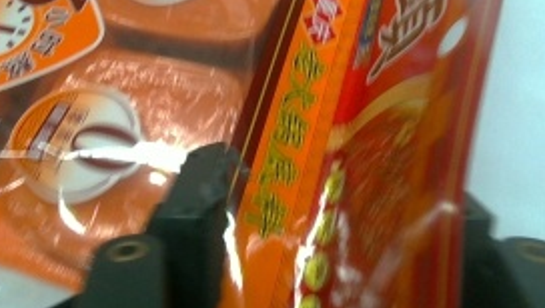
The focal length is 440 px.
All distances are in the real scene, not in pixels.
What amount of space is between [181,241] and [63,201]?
5.7cm

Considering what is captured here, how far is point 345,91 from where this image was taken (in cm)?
13.1

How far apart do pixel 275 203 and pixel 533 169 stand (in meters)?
0.075

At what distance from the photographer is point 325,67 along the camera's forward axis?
13.3 centimetres

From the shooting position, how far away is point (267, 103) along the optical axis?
12.6cm

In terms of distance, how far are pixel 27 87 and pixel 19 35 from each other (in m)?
0.021

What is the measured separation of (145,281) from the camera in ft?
0.205

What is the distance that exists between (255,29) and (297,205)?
0.185ft

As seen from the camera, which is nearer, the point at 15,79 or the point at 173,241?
the point at 173,241

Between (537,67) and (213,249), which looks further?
(537,67)

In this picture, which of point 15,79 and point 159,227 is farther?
point 15,79

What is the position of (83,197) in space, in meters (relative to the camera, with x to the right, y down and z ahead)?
(-0.050, 0.011, 0.114)

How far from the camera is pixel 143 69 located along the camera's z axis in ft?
0.416

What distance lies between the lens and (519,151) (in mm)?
128

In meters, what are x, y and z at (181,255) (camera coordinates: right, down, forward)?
(-0.016, 0.017, 0.074)

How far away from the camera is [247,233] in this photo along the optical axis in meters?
0.112

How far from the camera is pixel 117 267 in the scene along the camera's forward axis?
0.066 m
